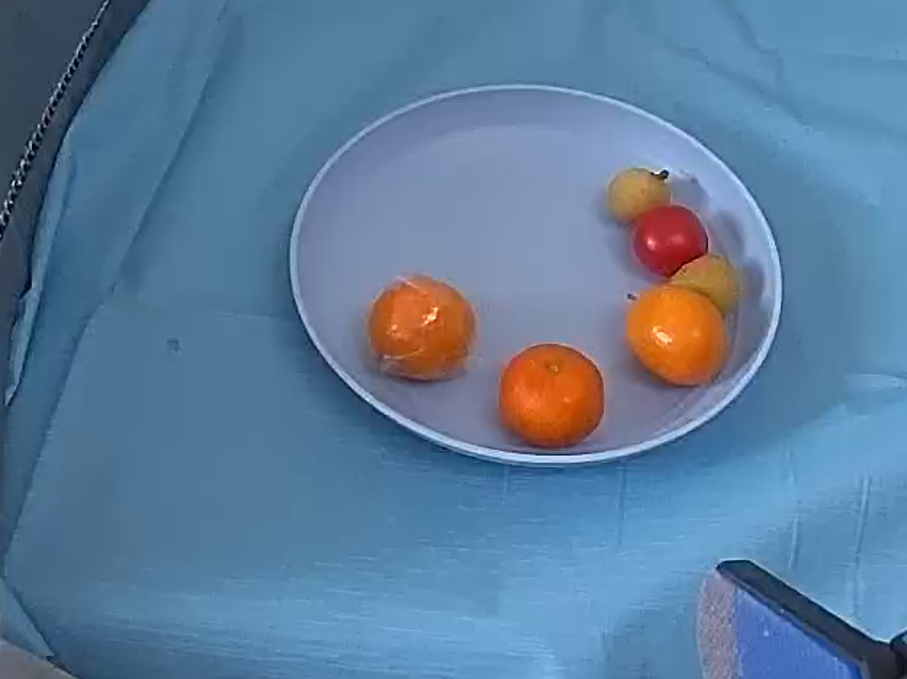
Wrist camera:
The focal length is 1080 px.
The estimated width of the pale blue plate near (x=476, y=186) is 19.8 centimeters.
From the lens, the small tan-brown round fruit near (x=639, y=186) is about 44.5 centimeters away.
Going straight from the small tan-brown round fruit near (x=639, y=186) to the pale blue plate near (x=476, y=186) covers 7.1 centimeters.
